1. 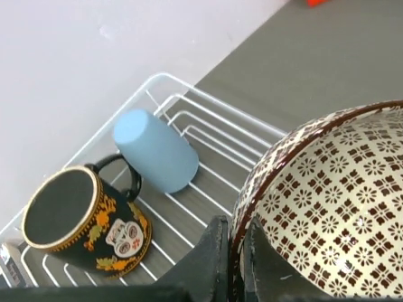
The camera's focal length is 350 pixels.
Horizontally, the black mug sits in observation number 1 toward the left.
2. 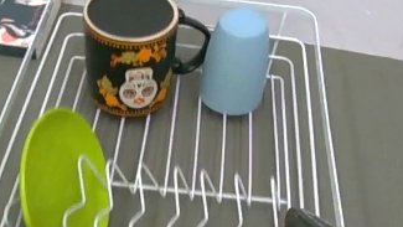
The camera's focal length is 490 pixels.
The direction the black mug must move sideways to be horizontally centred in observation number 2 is right.
